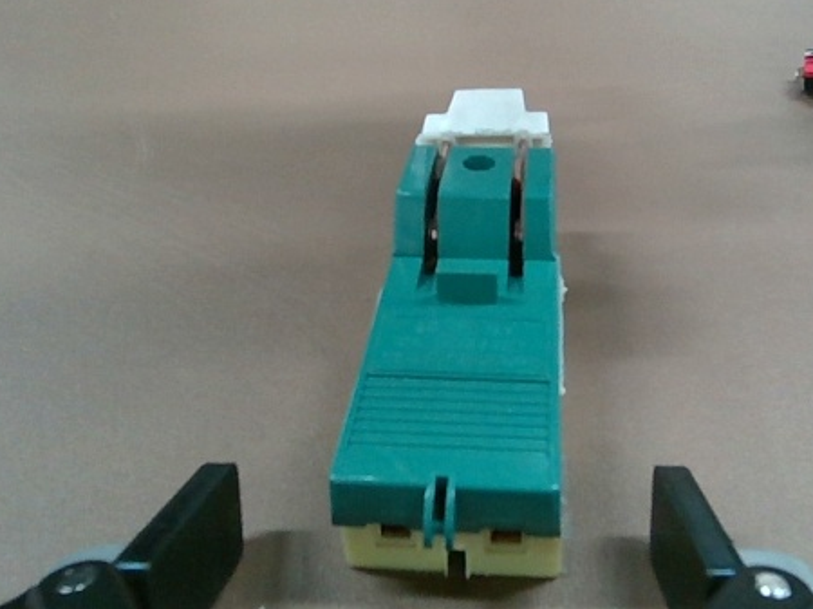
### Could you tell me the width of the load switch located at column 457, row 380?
4.3 centimetres

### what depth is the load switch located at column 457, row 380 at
14.5 centimetres

